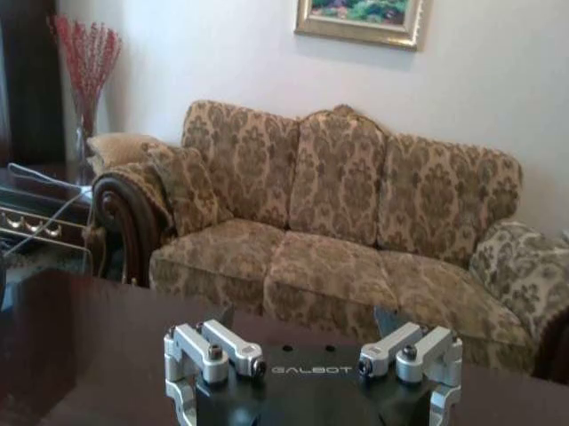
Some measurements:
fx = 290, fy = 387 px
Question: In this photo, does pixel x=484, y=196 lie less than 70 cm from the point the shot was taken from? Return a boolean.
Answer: False

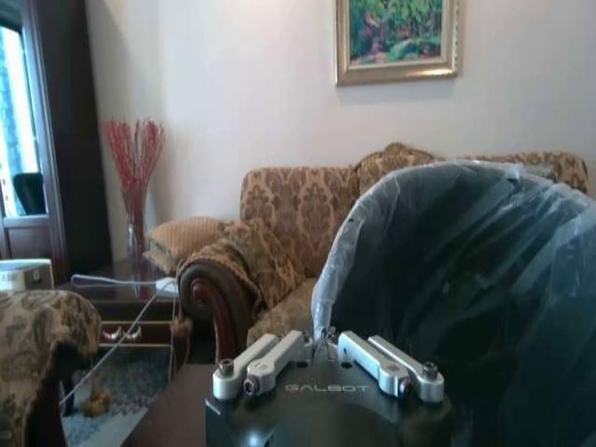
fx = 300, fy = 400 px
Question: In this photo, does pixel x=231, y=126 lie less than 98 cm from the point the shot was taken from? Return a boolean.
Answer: False

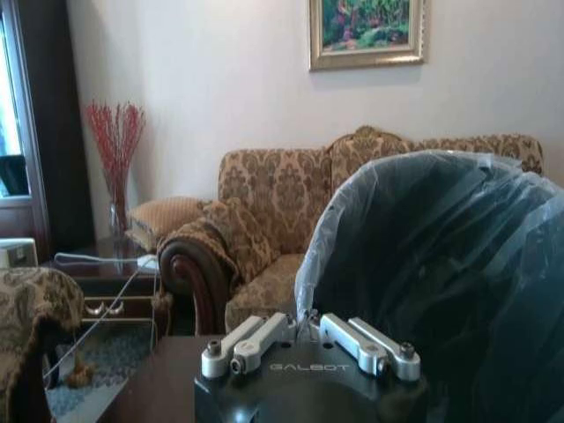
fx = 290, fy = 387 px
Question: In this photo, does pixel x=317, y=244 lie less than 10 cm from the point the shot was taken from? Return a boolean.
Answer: False

